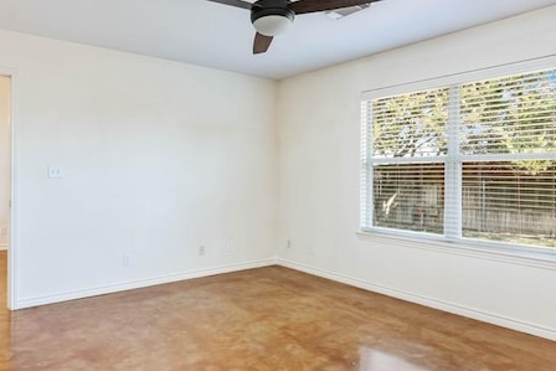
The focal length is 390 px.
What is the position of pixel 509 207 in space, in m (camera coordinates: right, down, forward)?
(1.91, 0.19, 3.52)

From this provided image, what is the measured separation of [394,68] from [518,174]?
5.04ft

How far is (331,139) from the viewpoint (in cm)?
480

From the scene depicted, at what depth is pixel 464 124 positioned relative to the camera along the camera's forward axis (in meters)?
3.76

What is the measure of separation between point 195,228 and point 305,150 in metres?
1.72

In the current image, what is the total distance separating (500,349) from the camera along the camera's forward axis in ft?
9.87

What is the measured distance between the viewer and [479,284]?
3.61 meters

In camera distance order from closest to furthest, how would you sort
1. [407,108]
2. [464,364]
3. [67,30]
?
[464,364] → [67,30] → [407,108]

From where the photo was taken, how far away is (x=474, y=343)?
310 centimetres

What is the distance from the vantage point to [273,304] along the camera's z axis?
3.83m

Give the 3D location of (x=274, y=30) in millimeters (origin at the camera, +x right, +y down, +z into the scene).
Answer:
(-27, -950, 2426)

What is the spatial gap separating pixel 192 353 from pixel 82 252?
6.00ft

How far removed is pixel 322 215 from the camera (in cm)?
493

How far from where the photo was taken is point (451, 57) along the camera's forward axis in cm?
377

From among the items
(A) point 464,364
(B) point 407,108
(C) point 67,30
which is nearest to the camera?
(A) point 464,364

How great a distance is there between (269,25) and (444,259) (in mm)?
2708

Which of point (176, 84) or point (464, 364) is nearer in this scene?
point (464, 364)

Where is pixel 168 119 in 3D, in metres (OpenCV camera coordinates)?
(-1.28, -0.76, 4.44)

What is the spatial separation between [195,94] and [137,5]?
1.80 m

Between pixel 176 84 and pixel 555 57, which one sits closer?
pixel 555 57

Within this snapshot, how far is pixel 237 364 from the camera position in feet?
8.49

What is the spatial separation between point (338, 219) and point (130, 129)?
2.58 metres

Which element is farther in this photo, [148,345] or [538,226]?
[538,226]
